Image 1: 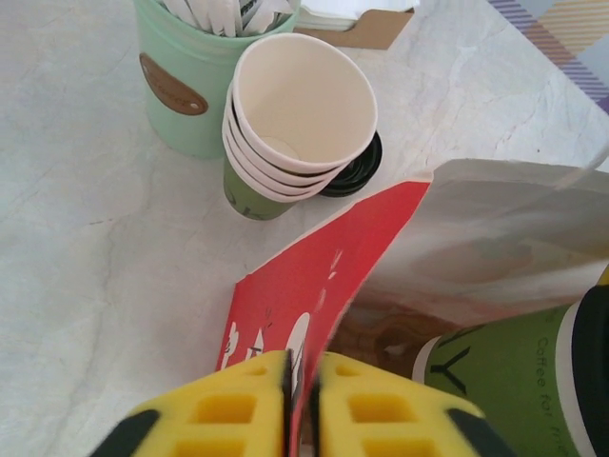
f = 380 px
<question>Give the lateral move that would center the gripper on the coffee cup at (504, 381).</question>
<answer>Right: 8.9 cm.</answer>
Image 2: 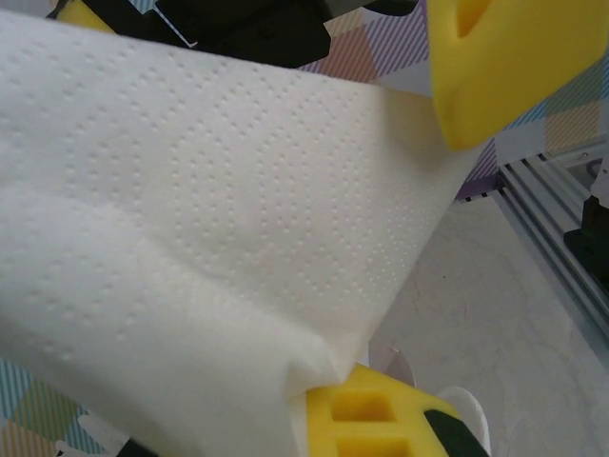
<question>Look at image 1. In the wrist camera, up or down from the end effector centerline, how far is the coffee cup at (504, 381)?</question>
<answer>Down: 5.8 cm.</answer>
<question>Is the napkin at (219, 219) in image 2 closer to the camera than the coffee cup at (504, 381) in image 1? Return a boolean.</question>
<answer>True</answer>
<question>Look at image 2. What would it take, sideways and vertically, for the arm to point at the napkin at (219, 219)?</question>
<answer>Left: 1.2 cm, up: 5.1 cm.</answer>
